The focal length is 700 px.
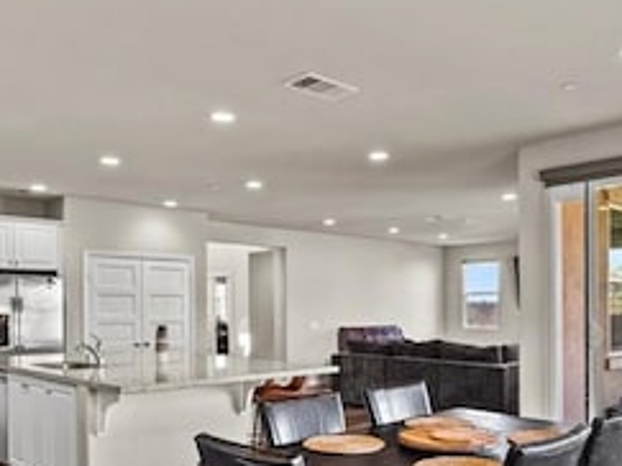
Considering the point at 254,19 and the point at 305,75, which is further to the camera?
the point at 305,75

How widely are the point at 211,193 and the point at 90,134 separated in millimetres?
2494

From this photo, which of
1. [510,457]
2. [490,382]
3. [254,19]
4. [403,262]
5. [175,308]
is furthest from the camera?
[403,262]

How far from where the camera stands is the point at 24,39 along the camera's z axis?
333cm

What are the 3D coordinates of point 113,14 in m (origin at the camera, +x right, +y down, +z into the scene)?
(-0.81, -0.89, 3.03)

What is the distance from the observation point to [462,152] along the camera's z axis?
18.0 ft

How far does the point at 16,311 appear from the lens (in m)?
7.12

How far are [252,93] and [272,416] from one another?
191 cm

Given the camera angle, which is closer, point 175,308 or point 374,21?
point 374,21

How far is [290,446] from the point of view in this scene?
2856 millimetres

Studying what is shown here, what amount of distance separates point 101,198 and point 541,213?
4.87m

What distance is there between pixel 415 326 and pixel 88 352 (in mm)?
7924

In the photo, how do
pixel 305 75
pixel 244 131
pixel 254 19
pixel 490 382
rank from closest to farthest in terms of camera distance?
pixel 254 19
pixel 305 75
pixel 244 131
pixel 490 382

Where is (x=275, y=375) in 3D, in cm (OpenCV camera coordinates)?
(-22, 93, 444)

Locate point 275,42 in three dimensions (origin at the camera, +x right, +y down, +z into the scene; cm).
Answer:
(-16, -85, 330)

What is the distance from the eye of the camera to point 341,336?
10928 millimetres

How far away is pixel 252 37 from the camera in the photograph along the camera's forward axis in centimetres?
324

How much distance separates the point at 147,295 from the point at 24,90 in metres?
4.47

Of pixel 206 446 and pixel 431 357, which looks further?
pixel 431 357

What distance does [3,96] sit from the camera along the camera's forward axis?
418cm

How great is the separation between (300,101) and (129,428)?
222cm

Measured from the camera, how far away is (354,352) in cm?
858

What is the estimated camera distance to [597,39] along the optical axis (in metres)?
3.19
